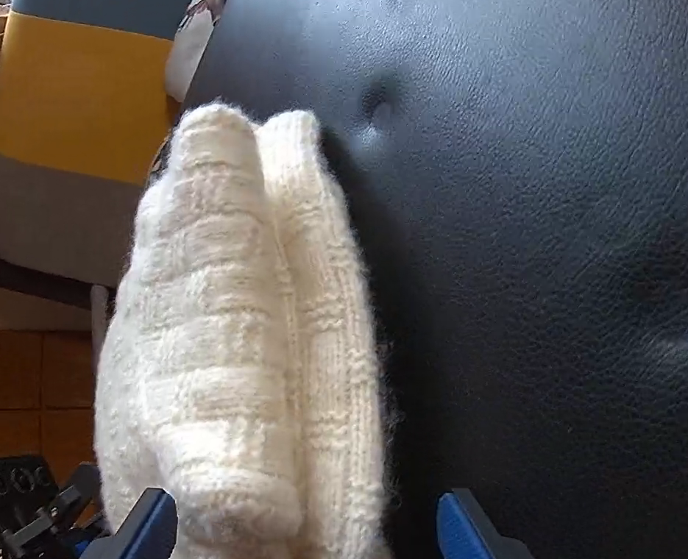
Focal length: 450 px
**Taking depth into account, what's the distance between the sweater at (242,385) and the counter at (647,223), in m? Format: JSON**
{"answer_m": 0.122}

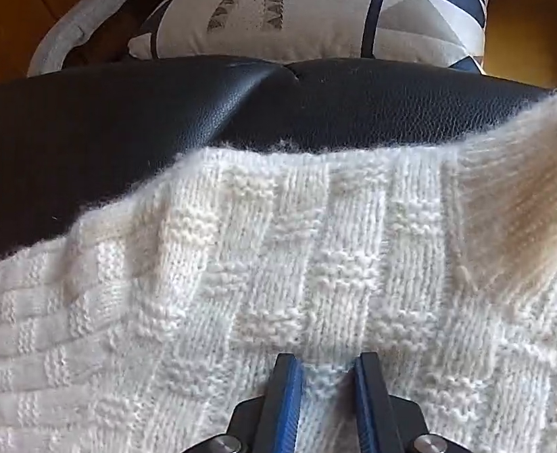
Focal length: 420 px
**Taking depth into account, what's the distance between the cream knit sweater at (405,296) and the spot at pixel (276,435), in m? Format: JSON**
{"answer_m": 0.060}

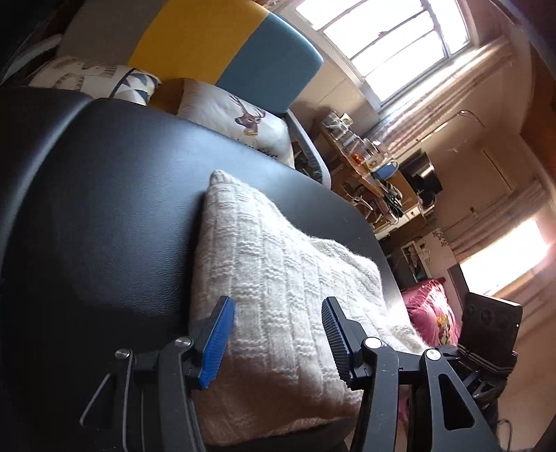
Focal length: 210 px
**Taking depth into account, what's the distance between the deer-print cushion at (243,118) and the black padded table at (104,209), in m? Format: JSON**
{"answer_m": 0.642}

